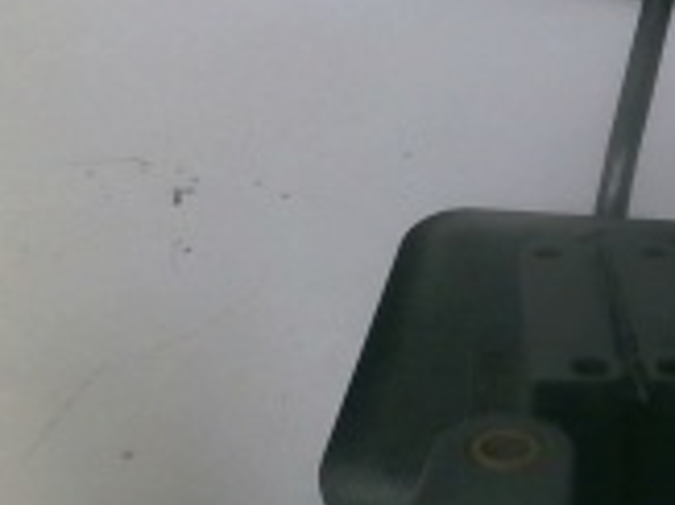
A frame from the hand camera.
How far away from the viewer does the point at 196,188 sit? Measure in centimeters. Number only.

26.0

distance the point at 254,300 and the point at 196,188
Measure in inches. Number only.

2.1

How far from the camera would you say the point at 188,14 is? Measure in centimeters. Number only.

34.6

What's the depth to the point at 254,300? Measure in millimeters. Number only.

220

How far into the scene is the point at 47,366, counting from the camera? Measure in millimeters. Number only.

214

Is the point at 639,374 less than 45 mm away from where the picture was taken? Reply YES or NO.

NO

